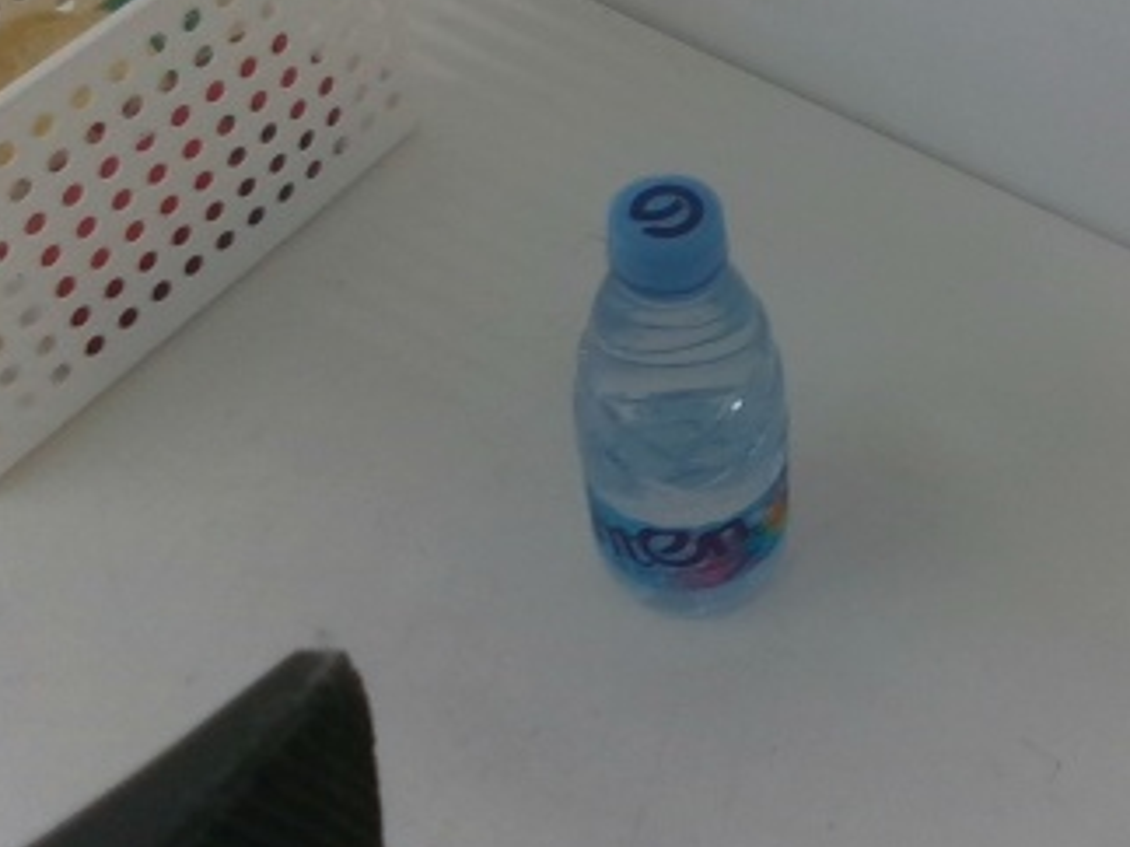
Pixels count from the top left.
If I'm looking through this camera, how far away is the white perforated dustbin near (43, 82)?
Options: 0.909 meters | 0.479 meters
0.479 meters

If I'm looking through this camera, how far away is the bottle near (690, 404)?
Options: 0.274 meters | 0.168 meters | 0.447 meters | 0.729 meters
0.447 meters

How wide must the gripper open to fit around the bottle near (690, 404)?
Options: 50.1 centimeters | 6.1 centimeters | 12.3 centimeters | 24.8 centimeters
6.1 centimeters

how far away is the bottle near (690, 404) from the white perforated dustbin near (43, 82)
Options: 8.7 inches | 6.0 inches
8.7 inches

